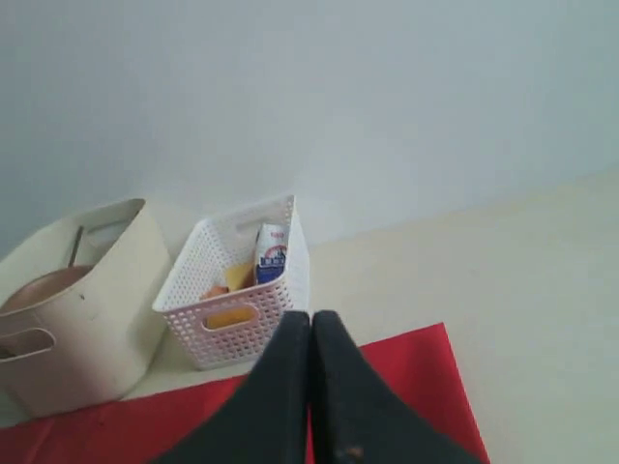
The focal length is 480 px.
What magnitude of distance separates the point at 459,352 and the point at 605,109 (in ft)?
1.222

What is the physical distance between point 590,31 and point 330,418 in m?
0.611

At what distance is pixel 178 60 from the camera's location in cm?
57.2

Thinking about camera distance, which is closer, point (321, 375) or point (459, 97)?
point (321, 375)

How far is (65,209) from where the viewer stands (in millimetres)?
682

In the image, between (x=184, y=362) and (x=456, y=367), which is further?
(x=184, y=362)

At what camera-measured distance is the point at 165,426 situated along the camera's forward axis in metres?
0.448

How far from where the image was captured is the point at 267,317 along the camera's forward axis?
1.585ft

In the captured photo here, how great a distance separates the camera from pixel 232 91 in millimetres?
587

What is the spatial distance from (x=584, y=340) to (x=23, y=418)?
565 millimetres

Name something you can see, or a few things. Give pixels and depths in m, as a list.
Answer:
- cream bin [88, 308]: 0.477 m

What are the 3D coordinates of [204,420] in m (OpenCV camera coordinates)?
(-0.095, 0.189, 0.441)

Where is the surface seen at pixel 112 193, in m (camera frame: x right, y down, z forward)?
(-0.271, -0.028, 0.666)

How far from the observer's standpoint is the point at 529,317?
0.438 m

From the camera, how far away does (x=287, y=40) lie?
0.555m

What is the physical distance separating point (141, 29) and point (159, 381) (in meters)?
0.397

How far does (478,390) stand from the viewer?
0.384 m

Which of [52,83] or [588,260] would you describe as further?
[52,83]
